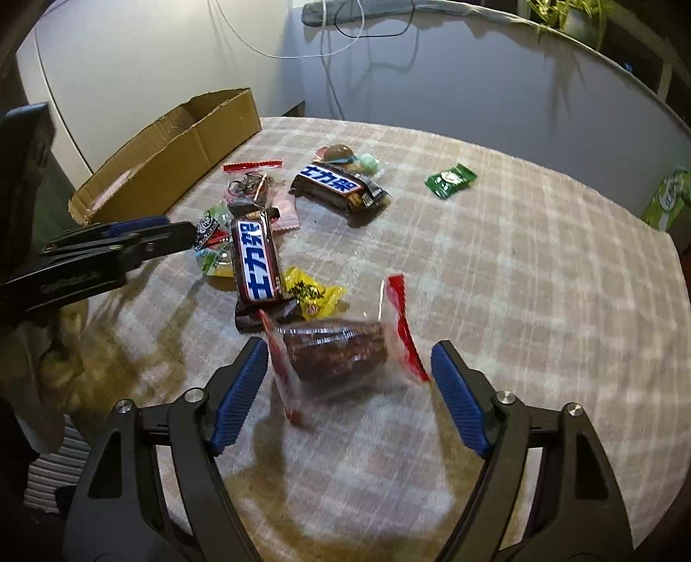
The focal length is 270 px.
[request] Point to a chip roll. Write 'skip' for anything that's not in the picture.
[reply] skip
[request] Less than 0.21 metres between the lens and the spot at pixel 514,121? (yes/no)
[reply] No.
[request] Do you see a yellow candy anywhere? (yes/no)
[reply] Yes.
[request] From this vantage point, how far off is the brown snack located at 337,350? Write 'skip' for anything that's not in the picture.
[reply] 0.113 metres.
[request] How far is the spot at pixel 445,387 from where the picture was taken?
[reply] 0.093 metres.
